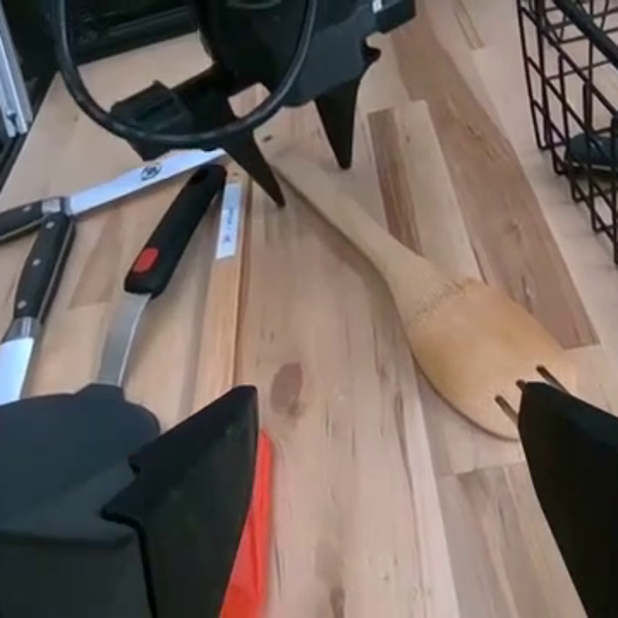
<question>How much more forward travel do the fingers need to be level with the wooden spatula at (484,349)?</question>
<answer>Around 15 centimetres forward.</answer>
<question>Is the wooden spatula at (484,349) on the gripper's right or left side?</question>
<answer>Looks like right.</answer>
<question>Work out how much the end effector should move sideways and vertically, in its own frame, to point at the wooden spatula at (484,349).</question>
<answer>The gripper should go 6 centimetres right and 6 centimetres down.</answer>
